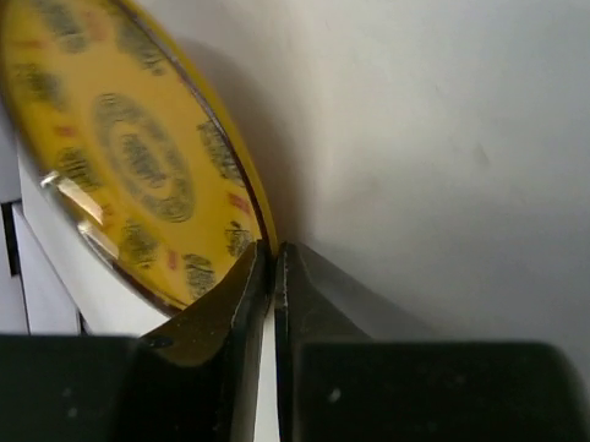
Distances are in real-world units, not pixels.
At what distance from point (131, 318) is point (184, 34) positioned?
184 mm

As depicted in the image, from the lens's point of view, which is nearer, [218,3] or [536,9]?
[536,9]

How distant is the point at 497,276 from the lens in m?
0.100

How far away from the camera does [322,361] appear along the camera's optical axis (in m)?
0.034

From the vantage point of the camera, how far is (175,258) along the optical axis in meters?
0.197

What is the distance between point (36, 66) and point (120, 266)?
0.090 m

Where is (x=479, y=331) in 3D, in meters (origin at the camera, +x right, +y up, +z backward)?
(0.040, -0.024, -0.106)

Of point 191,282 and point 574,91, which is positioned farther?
point 191,282

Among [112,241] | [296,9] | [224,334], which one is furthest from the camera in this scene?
[112,241]

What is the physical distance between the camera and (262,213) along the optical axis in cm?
14.1

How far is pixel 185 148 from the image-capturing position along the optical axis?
164 mm

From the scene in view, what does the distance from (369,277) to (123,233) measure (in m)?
0.127

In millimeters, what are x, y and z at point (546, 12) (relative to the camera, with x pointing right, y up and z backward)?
(44, 36, -82)

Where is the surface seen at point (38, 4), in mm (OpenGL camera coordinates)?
(-90, 76, -164)

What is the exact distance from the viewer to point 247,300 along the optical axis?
10.0cm

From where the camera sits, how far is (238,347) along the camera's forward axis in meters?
0.074

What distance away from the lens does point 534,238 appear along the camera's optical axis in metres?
0.092

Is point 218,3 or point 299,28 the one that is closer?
point 299,28

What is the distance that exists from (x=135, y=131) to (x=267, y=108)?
0.061m

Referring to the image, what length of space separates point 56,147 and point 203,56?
0.085 m

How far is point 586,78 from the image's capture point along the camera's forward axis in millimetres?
79

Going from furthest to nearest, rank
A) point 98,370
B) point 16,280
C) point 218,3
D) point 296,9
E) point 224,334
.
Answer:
point 16,280 > point 218,3 > point 296,9 > point 224,334 > point 98,370

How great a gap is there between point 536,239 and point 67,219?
19.7 centimetres
